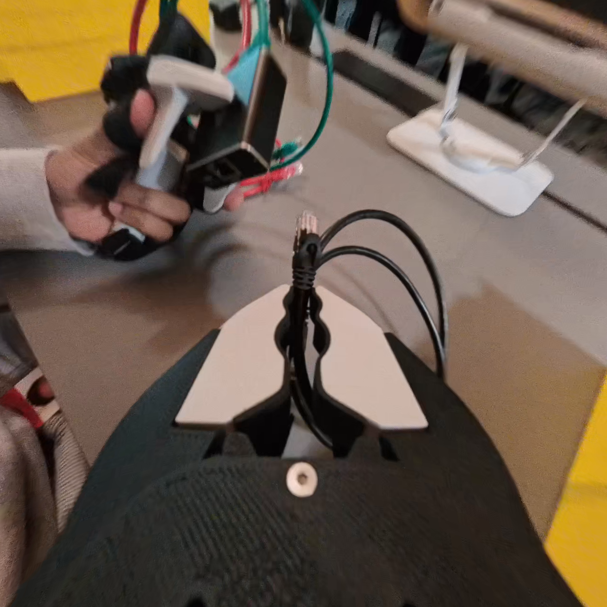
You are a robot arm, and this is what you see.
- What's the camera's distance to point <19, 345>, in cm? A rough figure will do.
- 26 centimetres
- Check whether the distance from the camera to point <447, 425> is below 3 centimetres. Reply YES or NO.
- NO
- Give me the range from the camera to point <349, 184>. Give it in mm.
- 331 millimetres
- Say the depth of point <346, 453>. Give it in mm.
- 176 millimetres
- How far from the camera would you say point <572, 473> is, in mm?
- 188 millimetres
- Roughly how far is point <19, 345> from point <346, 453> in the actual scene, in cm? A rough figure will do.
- 34 centimetres
